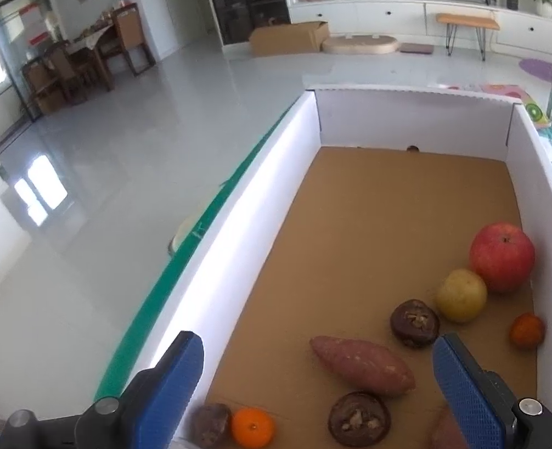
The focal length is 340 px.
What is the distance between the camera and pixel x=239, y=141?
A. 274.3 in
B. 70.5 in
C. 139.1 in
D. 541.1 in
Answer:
B
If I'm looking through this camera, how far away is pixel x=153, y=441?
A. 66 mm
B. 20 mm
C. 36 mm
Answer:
A
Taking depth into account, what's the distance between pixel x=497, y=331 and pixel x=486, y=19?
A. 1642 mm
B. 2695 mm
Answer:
B
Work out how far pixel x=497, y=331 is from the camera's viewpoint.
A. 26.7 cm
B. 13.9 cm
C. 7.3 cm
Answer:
A
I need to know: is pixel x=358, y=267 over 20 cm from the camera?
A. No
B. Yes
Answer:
B
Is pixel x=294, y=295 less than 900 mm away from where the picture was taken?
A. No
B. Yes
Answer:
B
